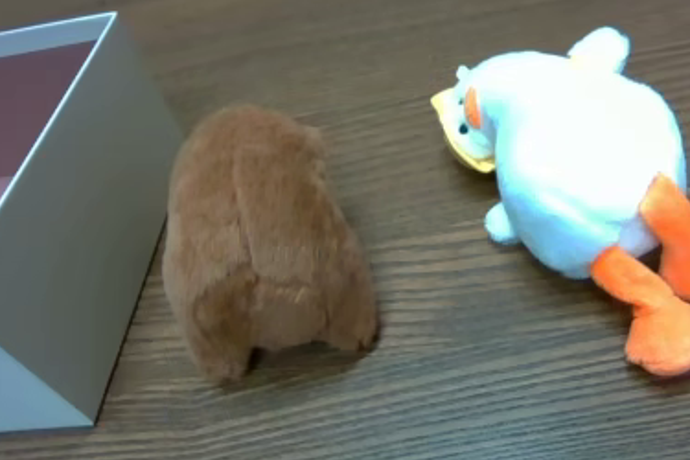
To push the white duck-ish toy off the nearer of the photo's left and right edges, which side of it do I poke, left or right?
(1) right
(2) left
(2)

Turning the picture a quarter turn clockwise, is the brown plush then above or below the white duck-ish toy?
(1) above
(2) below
(1)

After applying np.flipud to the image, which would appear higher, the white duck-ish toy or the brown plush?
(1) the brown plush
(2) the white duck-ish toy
(1)

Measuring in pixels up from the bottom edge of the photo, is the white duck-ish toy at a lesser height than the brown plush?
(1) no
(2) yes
(1)

